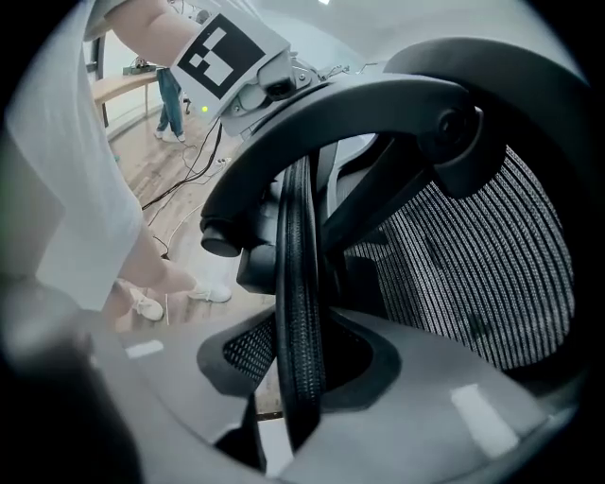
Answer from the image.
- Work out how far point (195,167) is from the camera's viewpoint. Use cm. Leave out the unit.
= 120.1
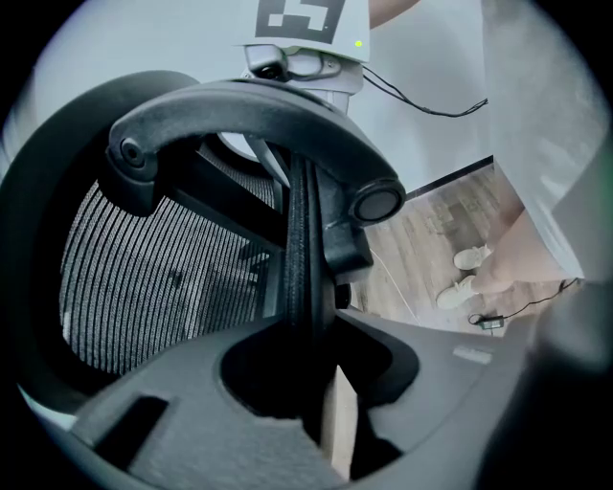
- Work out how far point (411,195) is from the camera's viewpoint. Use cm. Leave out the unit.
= 94.5
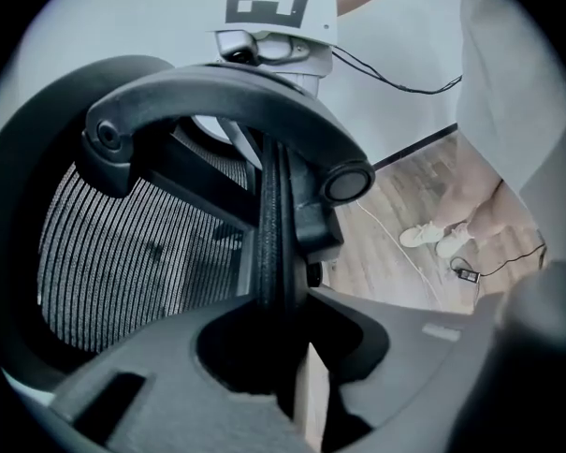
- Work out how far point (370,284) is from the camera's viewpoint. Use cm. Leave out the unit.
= 82.6
